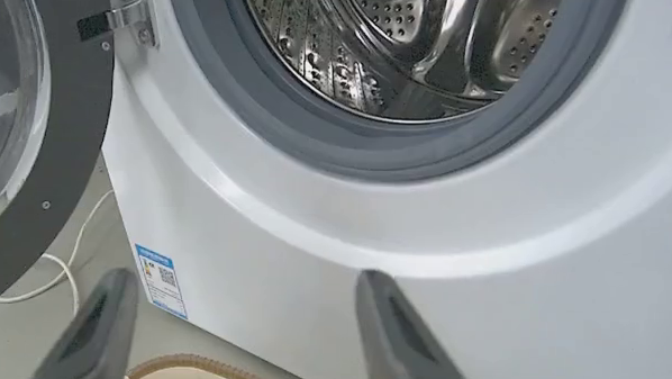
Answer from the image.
**Where along the depth axis is the surface at x=294, y=265, counting from the camera in metres?**
That's 0.541m.

**Distance between the surface at x=335, y=161 and the surface at x=441, y=282 please
Report lengths in metres.**
They're about 0.132m apart.

**Distance of the door at x=63, y=145 from camera < 0.9m? If something is missing from the image, reply 'n/a'.**
Yes

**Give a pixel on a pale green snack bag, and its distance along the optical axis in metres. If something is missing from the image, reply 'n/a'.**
n/a

